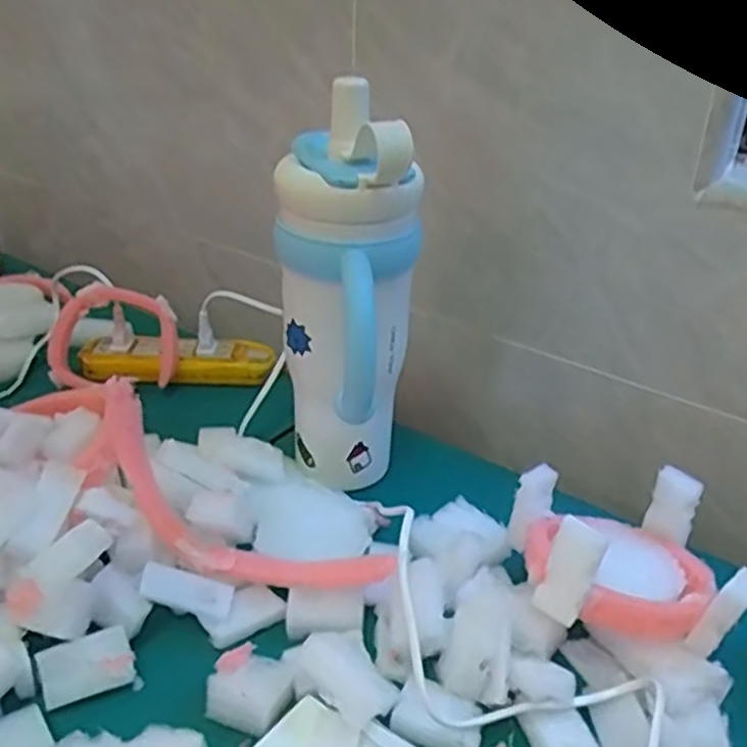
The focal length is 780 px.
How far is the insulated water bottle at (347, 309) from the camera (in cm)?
54.5
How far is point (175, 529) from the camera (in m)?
0.480
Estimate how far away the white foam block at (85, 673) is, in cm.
44.4
